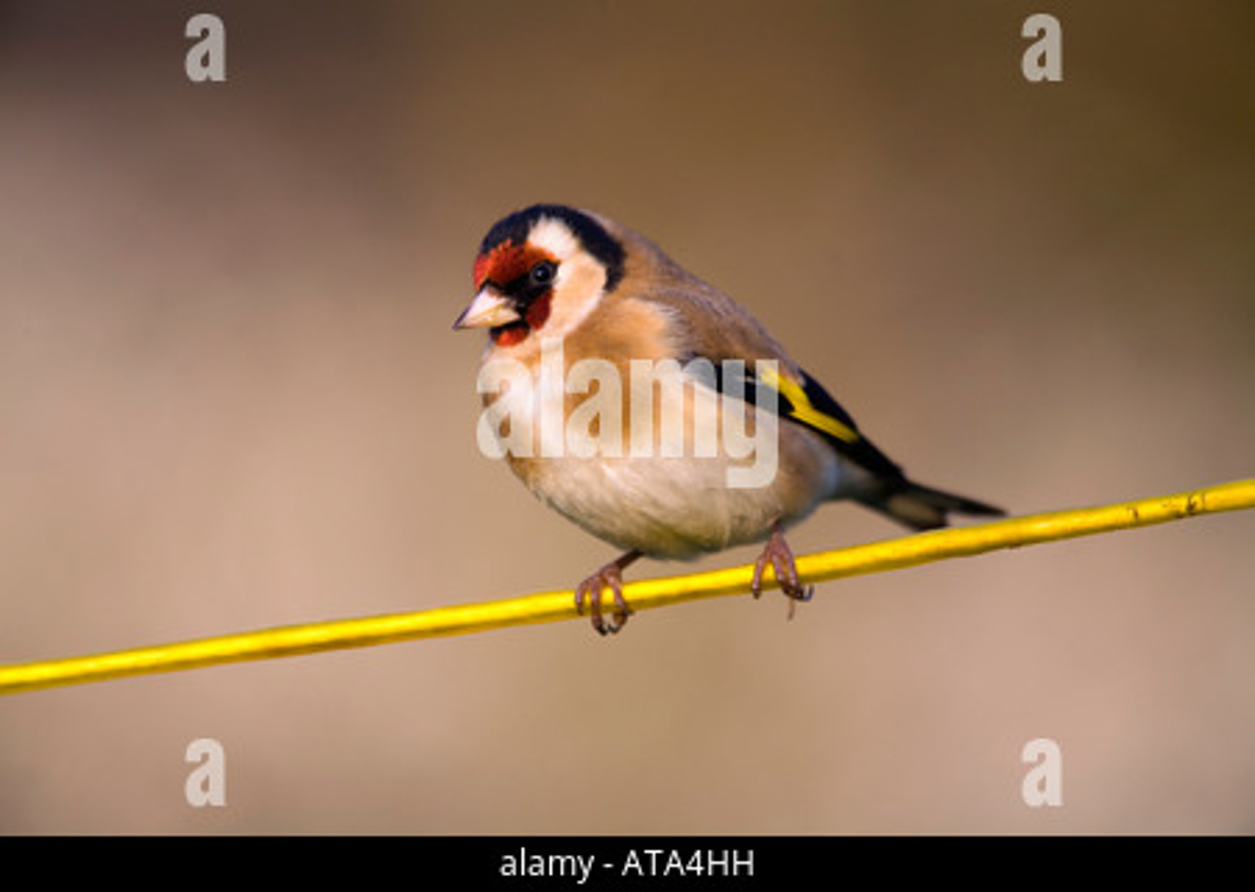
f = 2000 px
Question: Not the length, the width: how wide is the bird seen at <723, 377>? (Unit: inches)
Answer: Approx. 2.5in

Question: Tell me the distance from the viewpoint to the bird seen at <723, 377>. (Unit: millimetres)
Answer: Approx. 379mm

